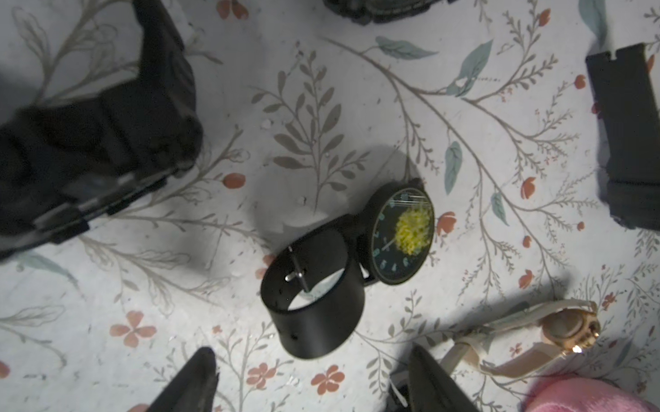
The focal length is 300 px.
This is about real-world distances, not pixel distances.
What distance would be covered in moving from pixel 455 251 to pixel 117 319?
154 mm

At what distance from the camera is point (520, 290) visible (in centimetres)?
19.3

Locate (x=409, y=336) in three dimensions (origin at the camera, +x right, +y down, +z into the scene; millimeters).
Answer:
(41, 64, 168)

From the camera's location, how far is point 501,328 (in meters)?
0.178

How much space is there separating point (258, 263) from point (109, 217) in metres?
0.055

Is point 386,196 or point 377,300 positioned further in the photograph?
point 377,300

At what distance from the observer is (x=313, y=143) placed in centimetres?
11.6

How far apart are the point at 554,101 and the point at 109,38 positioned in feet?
0.633

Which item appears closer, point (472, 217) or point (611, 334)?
point (472, 217)

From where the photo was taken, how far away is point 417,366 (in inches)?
3.61

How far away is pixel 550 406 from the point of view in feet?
0.748

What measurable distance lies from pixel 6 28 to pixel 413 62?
131 millimetres

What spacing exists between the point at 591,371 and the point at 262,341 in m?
0.275

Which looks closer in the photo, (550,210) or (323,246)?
(323,246)

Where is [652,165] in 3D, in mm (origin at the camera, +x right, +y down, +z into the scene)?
(157, -20, 159)

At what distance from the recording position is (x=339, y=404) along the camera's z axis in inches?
6.41

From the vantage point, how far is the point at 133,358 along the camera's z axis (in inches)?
4.47

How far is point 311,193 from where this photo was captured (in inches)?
4.80

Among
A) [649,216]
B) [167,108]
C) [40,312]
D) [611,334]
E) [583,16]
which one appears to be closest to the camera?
[167,108]

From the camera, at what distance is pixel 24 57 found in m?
0.076

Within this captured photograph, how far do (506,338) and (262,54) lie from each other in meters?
0.211

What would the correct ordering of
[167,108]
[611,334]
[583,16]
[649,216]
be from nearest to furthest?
[167,108] → [583,16] → [649,216] → [611,334]

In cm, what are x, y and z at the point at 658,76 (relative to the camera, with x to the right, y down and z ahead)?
(18.7, -7.0, 18.3)
